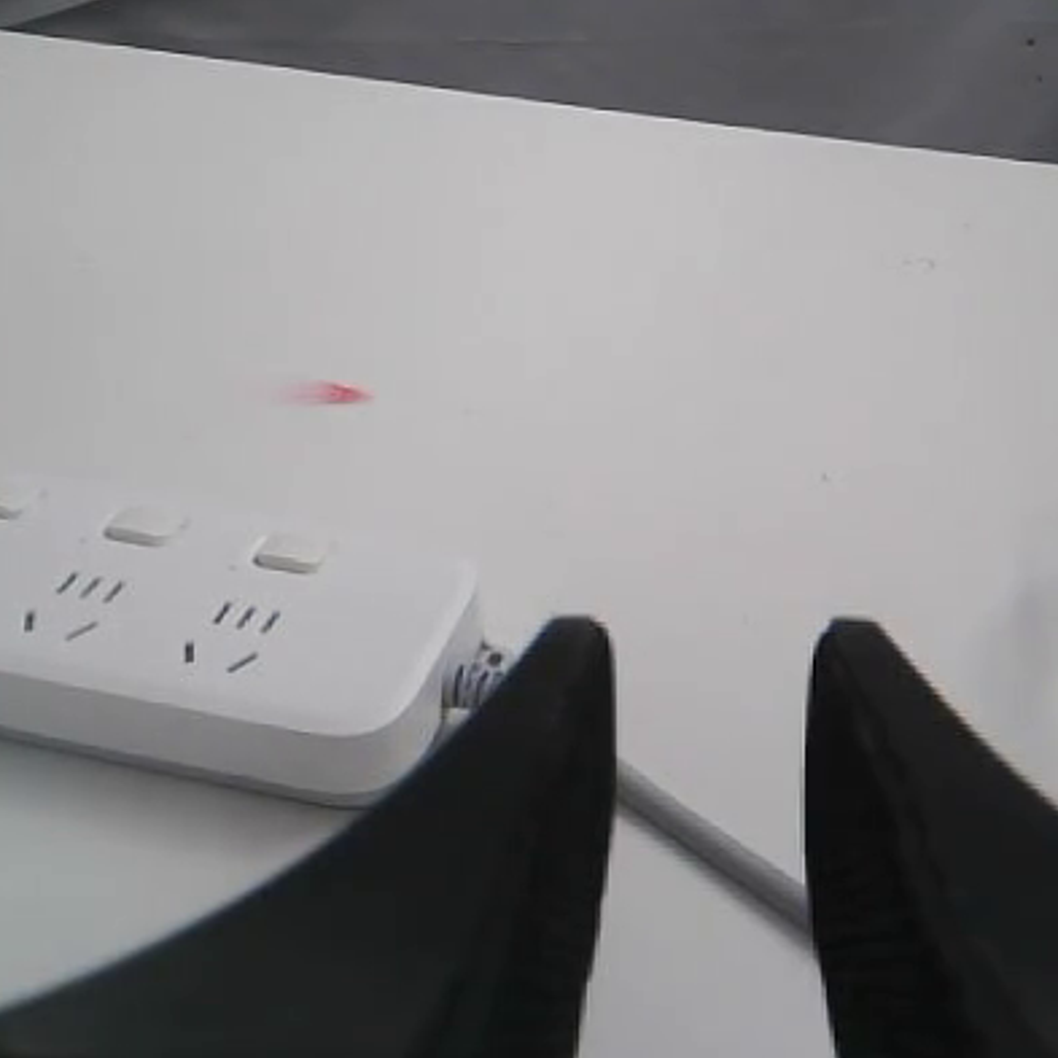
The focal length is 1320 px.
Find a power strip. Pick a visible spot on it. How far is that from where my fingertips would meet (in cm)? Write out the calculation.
Where the fingertips would meet: pixel (711, 782), depth ≈ 12.0 cm
Power strip: pixel (275, 655), depth ≈ 31.3 cm
Ahead = object depth - fingertip depth = 31.3 - 12.0 = 19.3 cm
Right of the fingertips ≈ -10.0 cm
Down from the fingertips ≈ 2.4 cm
Total distance = sqrt(ahead^2 + right^2 + down^2) = sqrt(19.3^2 + (-10.0)^2 + 2.4^2) = 21.9 cm
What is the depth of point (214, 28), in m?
1.290
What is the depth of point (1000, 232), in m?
0.595
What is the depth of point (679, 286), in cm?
53.8
